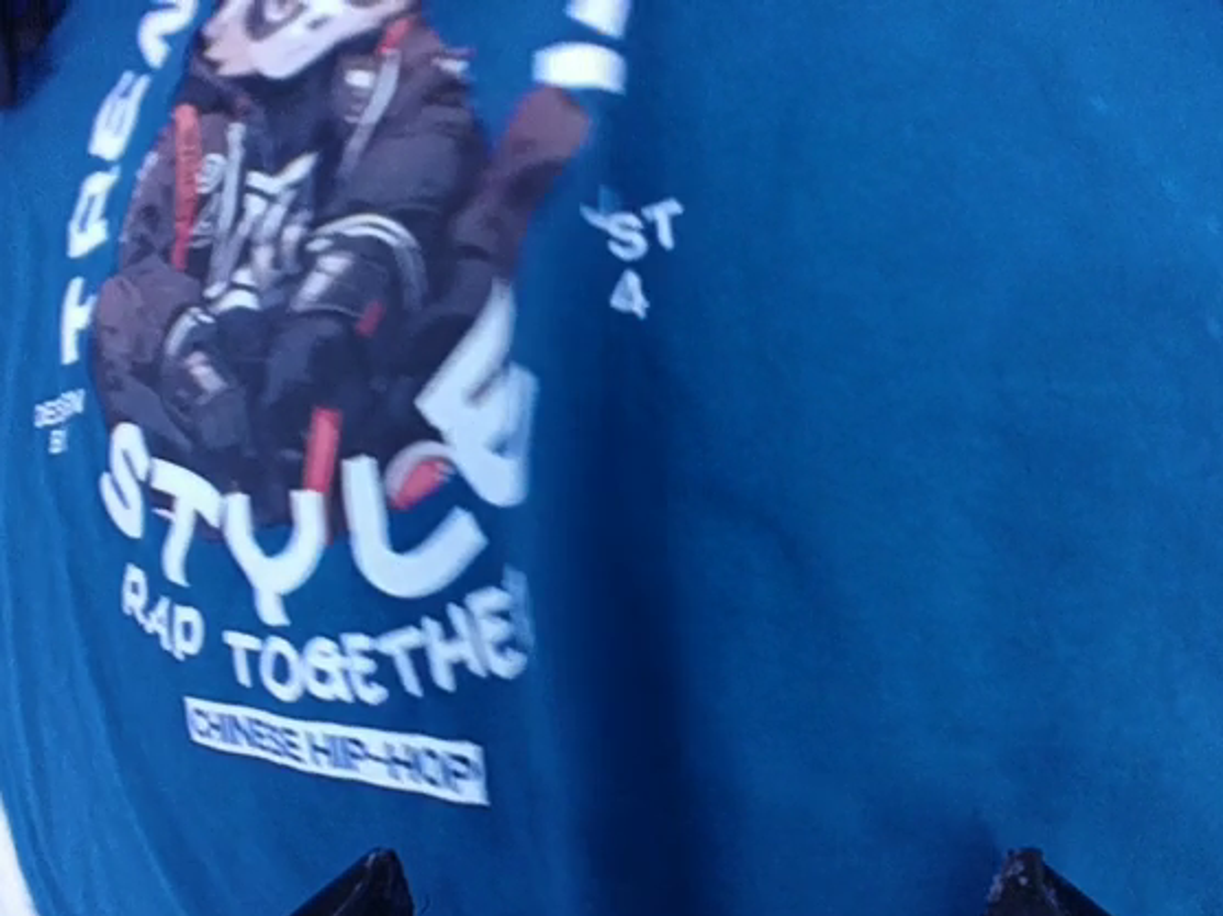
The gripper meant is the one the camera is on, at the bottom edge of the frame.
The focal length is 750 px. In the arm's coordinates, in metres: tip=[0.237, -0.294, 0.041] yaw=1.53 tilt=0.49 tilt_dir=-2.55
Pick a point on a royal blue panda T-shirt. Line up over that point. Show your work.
Royal blue panda T-shirt: pixel (694, 473)
Going straight down, the gripper lands at: (731, 848)
Error right in the image ≈ -0.006 m
Error up in the image ≈ 0.058 m
Image right, in the arm's axes = (cos(yaw), sin(yaw)) = (cos(1.53), sin(1.53)) = (0.041, 0.999)
Image up, in the arm's axes = (-sin(yaw), cos(yaw)) = (-0.999, 0.041)
Move = error right × image right + error up × image up = -0.006 × (0.041, 0.999) + 0.058 × (-0.999, 0.041) = (-0.058, -0.004) m
Goal = tip + move = (0.237, -0.294) + (-0.058, -0.004) = (0.179, -0.298) m
Length of the move = √((-0.058)² + (-0.004)²) = 0.058 m
Lined up already (within 0.02 m)? 0.058 ≥ 0.02, so no
